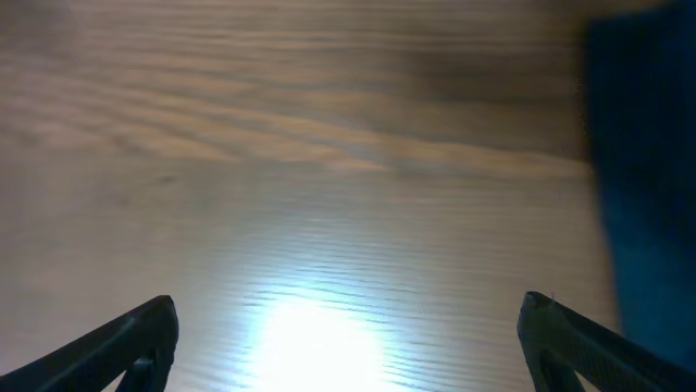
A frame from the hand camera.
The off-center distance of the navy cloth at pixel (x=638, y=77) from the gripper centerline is 6.6 inches right.
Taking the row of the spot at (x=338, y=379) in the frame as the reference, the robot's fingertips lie above it.
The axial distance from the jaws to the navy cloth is 5.4 inches.
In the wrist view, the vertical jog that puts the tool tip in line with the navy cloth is 1.9 inches up.
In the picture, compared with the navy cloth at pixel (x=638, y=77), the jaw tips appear lower.
